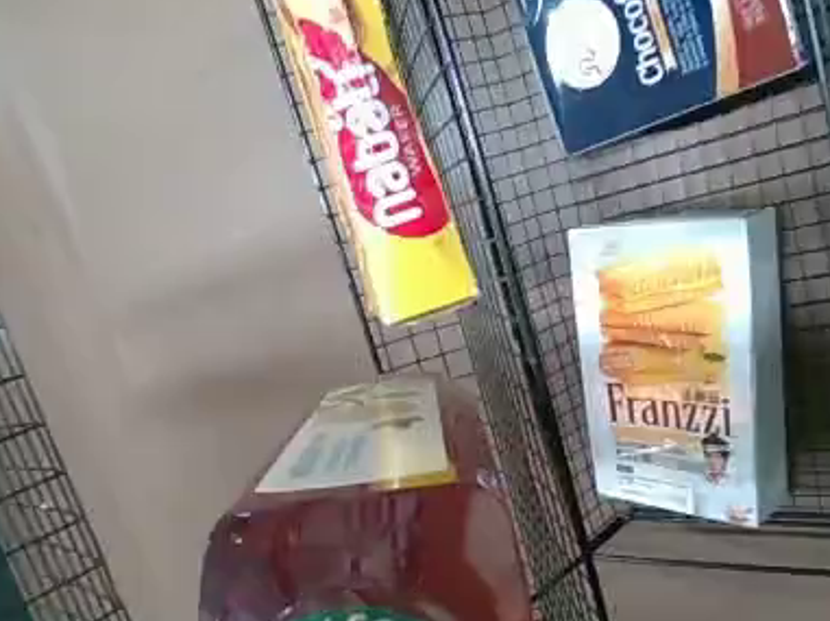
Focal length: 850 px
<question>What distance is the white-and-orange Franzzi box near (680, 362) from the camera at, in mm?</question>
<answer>The depth is 426 mm.</answer>
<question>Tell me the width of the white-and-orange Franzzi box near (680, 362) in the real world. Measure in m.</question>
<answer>Around 0.103 m across.</answer>
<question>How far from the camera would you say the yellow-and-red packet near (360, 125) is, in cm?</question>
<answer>Looks like 28.4 cm.</answer>
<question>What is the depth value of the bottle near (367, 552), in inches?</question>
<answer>I'd say 6.1 in.</answer>
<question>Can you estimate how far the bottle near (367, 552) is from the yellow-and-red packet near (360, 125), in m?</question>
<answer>Looks like 0.180 m.</answer>
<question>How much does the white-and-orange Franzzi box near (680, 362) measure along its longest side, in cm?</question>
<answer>around 15.8 cm</answer>
